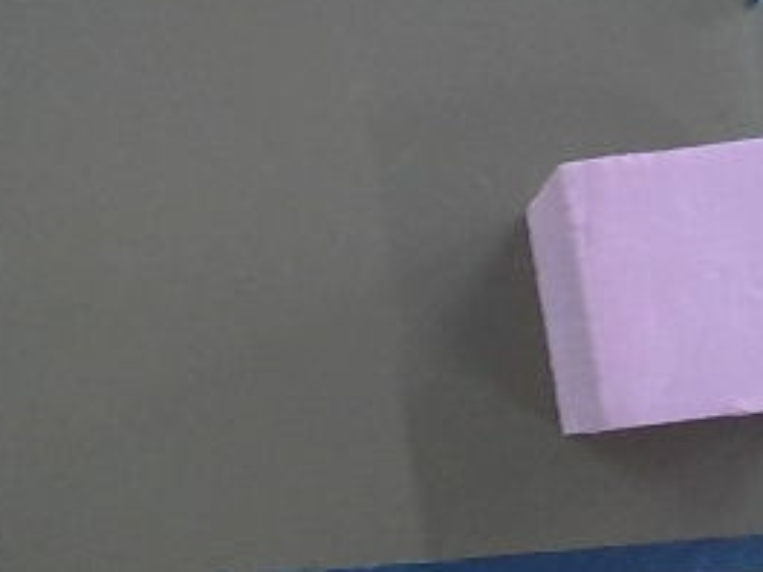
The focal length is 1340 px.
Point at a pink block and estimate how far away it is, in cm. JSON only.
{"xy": [703, 273], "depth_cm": 29.5}
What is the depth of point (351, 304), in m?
0.352
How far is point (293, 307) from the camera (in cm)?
35.2
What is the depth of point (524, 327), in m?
0.352
